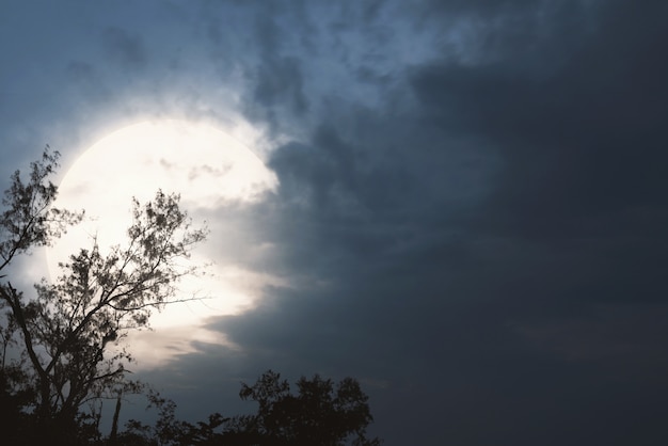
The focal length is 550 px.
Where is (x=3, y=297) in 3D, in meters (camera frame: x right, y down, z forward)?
(-21.59, 4.85, 36.22)

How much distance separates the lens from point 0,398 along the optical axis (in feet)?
94.9

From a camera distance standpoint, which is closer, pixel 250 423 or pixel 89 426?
pixel 250 423

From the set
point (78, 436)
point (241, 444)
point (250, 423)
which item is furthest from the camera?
point (78, 436)

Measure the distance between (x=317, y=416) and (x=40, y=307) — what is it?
83.9 ft

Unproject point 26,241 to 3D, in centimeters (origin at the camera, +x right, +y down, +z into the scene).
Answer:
(-2071, 126, 3728)

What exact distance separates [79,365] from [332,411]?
74.4 ft

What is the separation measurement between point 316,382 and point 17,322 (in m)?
25.2

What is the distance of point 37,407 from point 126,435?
1007 cm

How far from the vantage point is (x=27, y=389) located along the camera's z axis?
33469 millimetres

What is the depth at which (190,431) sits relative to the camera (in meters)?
23.7

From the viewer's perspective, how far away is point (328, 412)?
80.3 feet

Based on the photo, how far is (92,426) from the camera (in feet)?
123

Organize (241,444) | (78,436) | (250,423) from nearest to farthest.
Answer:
(241,444) → (250,423) → (78,436)

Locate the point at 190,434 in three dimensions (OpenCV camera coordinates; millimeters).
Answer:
(-6108, 9014, 23578)

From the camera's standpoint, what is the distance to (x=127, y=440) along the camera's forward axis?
4319 cm

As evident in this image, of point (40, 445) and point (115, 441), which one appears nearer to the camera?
point (40, 445)

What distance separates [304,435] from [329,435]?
3.64ft

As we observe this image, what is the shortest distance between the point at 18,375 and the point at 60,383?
3.00 metres

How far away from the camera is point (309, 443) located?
23484 mm

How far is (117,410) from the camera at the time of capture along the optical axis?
3878 cm

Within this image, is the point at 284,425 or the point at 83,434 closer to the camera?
the point at 284,425

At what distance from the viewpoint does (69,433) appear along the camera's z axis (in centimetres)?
3300
